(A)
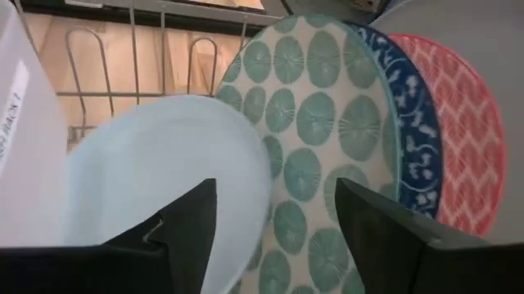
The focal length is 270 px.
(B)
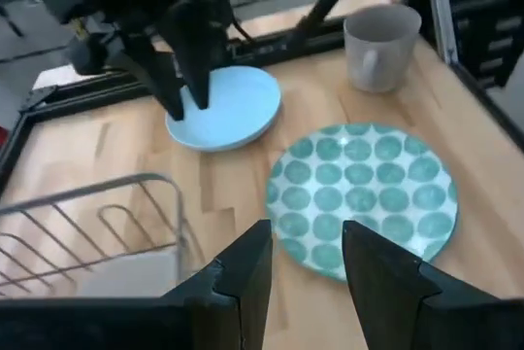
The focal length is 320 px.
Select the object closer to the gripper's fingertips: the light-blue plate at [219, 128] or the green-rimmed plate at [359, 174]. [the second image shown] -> The green-rimmed plate
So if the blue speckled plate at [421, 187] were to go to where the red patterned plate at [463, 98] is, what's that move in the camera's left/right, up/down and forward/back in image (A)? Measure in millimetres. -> Right 51 mm; up 50 mm; forward 39 mm
